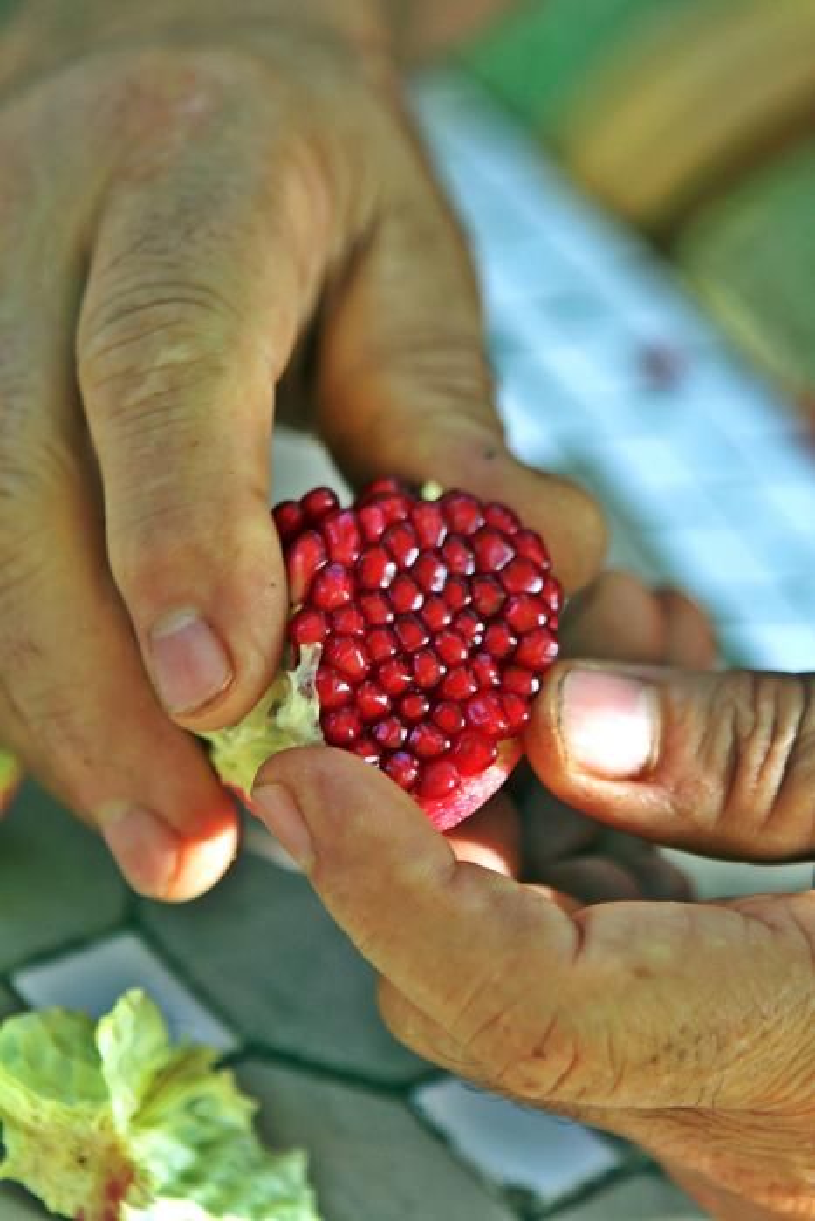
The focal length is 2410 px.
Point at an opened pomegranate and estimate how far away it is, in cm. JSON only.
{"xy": [405, 644], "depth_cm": 31.4}
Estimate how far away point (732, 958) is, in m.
0.297
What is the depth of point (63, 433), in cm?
34.4
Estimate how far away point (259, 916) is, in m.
0.367
